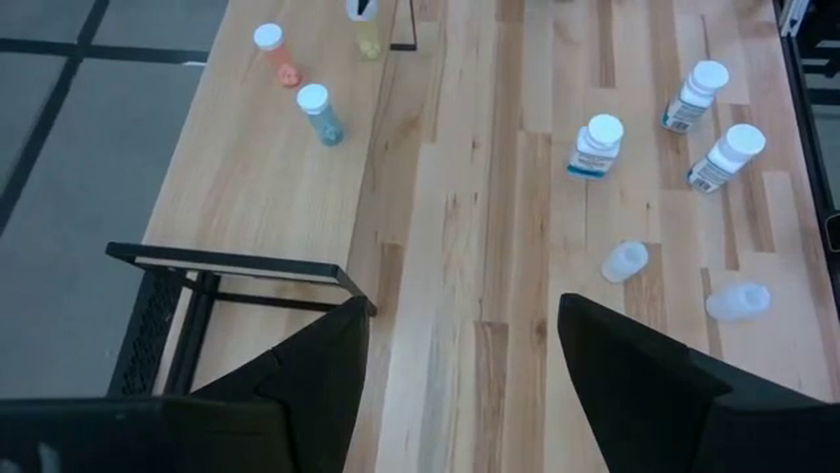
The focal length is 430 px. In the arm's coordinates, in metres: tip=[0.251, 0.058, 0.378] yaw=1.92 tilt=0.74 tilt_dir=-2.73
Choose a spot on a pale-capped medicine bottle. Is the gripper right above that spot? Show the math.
Pale-capped medicine bottle: at (596, 150)
Spot straight below the gripper: (455, 394)
Error right in the picture ≈ 0.169 m
Error up in the picture ≈ 0.259 m
Picture right, in the arm's axes = (cos(yaw), sin(yaw)) = (cos(1.92), sin(1.92)) = (-0.342, 0.940)
Picture up, in the arm's axes = (-sin(yaw), cos(yaw)) = (-0.940, -0.342)
Move = error right * picture right + error up * picture up = 0.169 * (-0.342, 0.940) + 0.259 * (-0.940, -0.342) = (-0.301, 0.070) m
New position = tip + move = (0.251, 0.058) + (-0.301, 0.070) = (-0.050, 0.128) m
Distance to move = sqrt((-0.301)^2 + 0.070^2) = 0.309 m
Lined up (within 0.02 m)? 0.309 >= 0.02, so no
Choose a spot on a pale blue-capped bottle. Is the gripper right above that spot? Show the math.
Pale blue-capped bottle: at (313, 96)
Spot straight below the gripper: (455, 394)
Error right in the picture ≈ -0.116 m
Error up in the picture ≈ 0.228 m
Picture right, in the arm's axes = (cos(yaw), sin(yaw)) = (cos(1.92), sin(1.92)) = (-0.342, 0.940)
Picture up, in the arm's axes = (-sin(yaw), cos(yaw)) = (-0.940, -0.342)
Move = error right * picture right + error up * picture up = -0.116 * (-0.342, 0.940) + 0.228 * (-0.940, -0.342) = (-0.175, -0.187) m
New position = tip + move = (0.251, 0.058) + (-0.175, -0.187) = (0.076, -0.129) m
Distance to move = sqrt((-0.175)^2 + (-0.187)^2) = 0.256 m
Lined up (within 0.02 m)? 0.256 >= 0.02, so no
